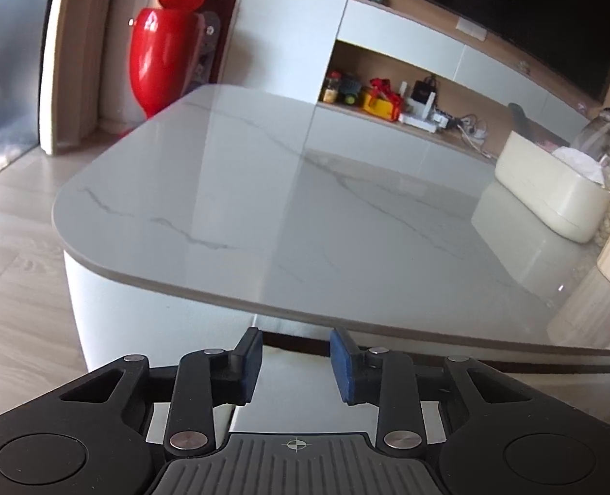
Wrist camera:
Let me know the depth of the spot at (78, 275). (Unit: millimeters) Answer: 182 millimeters
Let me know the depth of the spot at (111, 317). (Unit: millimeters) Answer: 192 millimeters
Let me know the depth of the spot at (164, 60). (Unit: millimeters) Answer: 1023 millimeters
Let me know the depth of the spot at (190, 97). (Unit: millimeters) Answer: 497 millimeters
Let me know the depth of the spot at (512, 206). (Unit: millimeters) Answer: 493 millimeters
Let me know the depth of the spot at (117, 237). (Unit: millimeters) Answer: 193 millimeters
